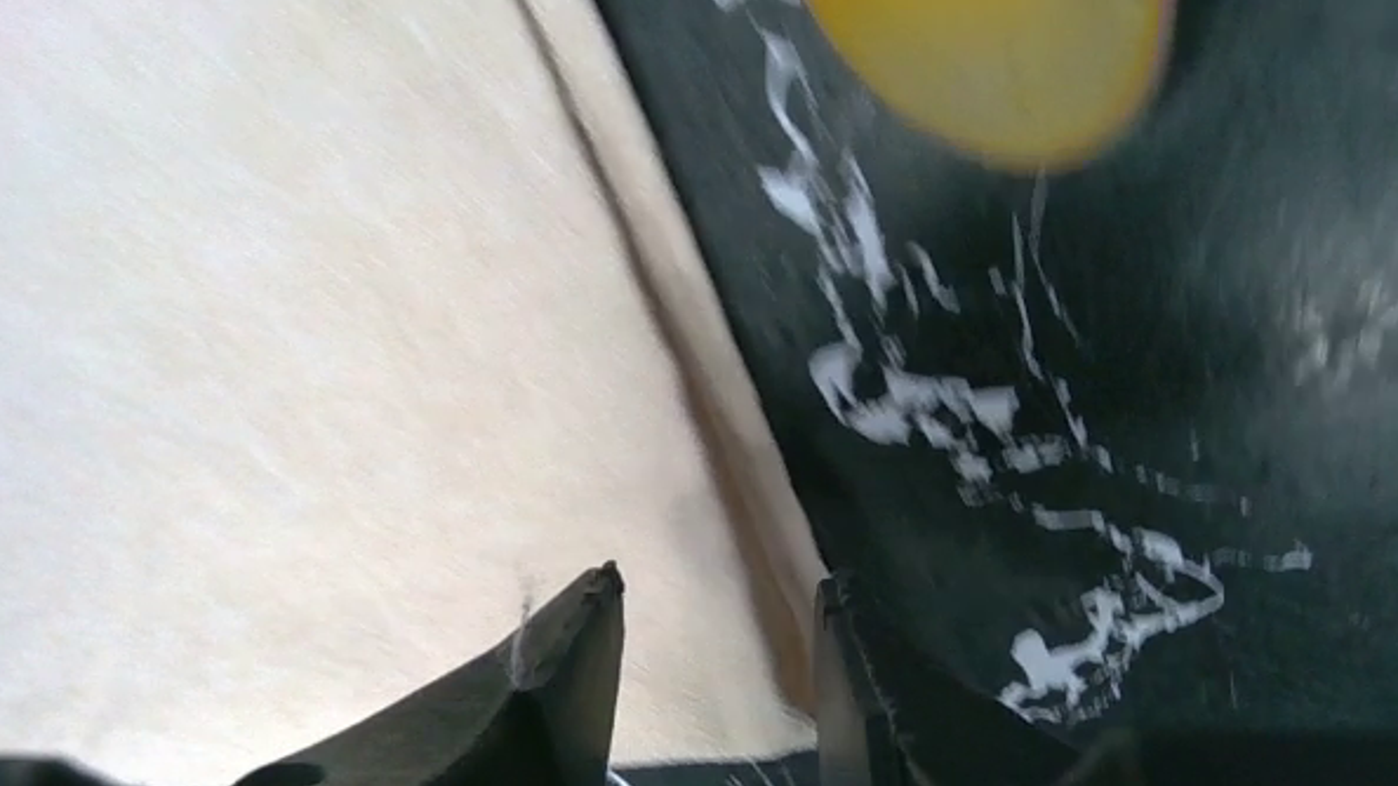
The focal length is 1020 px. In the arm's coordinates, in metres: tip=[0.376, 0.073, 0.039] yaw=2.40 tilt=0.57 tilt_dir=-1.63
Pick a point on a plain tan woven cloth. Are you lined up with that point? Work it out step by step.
Plain tan woven cloth: pixel (231, 380)
Going straight down, the gripper lands at: (779, 507)
Offset right in the picture ~ -0.116 m
Offset up in the picture ~ 0.009 m
Picture right, in the arm's axes = (cos(yaw), sin(yaw)) = (cos(2.40), sin(2.40)) = (-0.737, 0.675)
Picture up, in the arm's axes = (-sin(yaw), cos(yaw)) = (-0.675, -0.737)
Move = offset right * picture right + offset up * picture up = -0.116 * (-0.737, 0.675) + 0.009 * (-0.675, -0.737) = (0.079, -0.085) m
New position = tip + move = (0.376, 0.073) + (0.079, -0.085) = (0.455, -0.012) m
Distance to move = sqrt(0.079**2 + (-0.085)**2) = 0.116 m
Lined up (within 0.02 m)? 0.116 >= 0.02, so no
